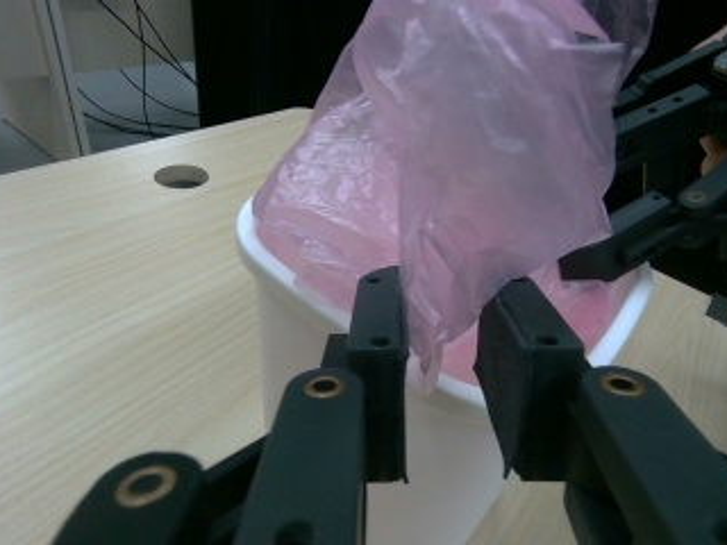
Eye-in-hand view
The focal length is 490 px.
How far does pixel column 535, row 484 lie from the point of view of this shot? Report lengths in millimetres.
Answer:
273 millimetres
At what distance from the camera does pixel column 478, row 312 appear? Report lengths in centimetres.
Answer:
9.7 centimetres
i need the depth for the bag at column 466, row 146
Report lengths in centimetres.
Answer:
8.5 centimetres
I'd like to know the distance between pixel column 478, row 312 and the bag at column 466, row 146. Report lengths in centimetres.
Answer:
3.3 centimetres
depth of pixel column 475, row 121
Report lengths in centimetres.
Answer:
8.4 centimetres
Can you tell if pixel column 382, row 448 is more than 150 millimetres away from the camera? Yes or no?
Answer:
no
